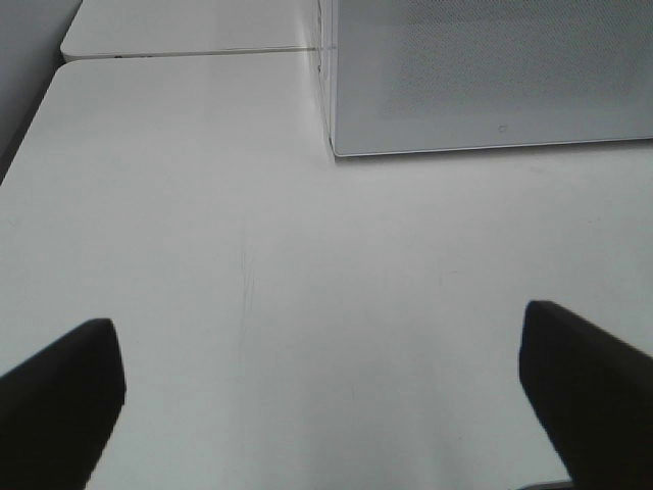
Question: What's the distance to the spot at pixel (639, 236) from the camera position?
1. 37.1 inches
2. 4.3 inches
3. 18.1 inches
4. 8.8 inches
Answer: 3.

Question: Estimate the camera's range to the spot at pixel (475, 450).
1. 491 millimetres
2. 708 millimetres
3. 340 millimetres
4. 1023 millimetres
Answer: 3.

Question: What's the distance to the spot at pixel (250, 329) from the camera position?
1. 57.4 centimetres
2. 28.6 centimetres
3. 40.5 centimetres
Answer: 3.

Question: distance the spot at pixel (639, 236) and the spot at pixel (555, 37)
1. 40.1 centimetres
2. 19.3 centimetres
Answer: 2.

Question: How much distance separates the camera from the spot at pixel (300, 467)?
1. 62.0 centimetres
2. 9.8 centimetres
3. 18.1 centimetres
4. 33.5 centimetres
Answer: 4.

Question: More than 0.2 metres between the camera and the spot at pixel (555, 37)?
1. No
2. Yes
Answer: 2.

